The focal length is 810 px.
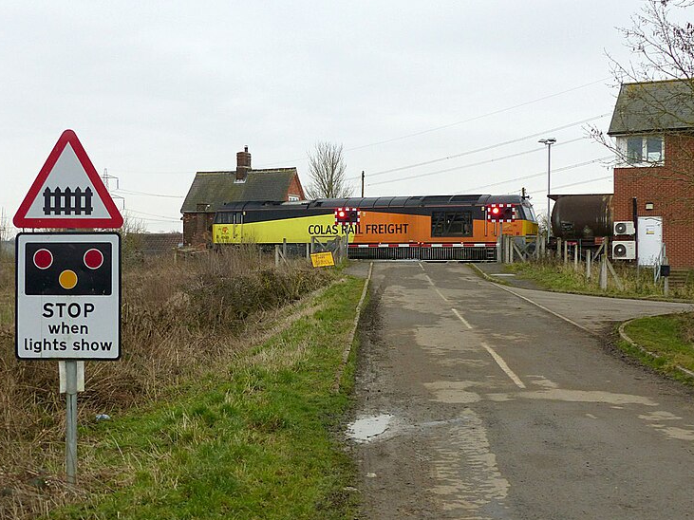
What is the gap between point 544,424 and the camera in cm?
925

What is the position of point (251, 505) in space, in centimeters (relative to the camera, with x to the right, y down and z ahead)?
(-71, 182, 598)

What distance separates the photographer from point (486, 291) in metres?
27.2

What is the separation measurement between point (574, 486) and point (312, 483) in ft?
7.25

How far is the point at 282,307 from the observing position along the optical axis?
81.4 feet

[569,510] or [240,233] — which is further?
[240,233]

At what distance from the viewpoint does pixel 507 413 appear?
9.90 meters

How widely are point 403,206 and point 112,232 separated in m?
41.8

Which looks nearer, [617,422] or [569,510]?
[569,510]

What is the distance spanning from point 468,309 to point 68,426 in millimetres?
16892

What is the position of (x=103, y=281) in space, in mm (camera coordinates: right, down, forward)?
(-1715, 151, 5680)

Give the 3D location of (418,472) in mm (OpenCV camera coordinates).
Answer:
(645, 1924, 7341)

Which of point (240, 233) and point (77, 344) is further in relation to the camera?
point (240, 233)

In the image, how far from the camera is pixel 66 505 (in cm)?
596

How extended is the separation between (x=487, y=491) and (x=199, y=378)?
6.47 meters

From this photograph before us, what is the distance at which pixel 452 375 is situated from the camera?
41.5 feet

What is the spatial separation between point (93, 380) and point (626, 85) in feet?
35.8

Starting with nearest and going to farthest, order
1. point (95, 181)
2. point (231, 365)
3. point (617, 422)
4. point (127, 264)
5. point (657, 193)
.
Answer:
1. point (95, 181)
2. point (617, 422)
3. point (231, 365)
4. point (657, 193)
5. point (127, 264)

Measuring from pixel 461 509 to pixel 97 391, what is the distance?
675 centimetres

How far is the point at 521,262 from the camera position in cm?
3909

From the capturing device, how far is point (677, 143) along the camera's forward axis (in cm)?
1499

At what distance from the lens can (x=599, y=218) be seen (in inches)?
1487

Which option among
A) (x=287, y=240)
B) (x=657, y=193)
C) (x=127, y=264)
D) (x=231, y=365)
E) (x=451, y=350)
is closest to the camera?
(x=231, y=365)
